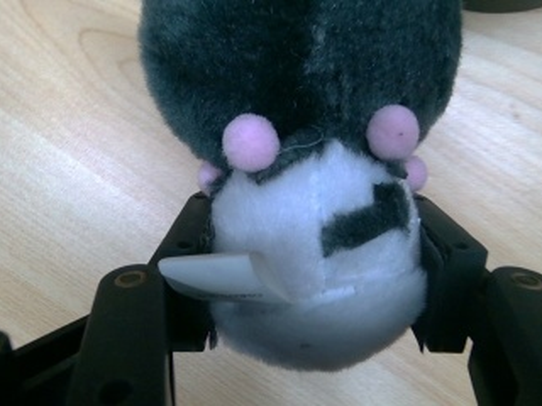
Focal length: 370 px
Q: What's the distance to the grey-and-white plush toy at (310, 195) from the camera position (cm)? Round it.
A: 7 centimeters
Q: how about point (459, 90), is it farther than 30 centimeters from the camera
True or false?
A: false
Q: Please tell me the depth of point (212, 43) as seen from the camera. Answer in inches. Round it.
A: 3 inches
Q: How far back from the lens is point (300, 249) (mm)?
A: 65 millimeters
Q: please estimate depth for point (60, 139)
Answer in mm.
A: 162 millimeters
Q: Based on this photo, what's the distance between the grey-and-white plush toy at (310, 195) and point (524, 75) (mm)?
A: 142 millimeters
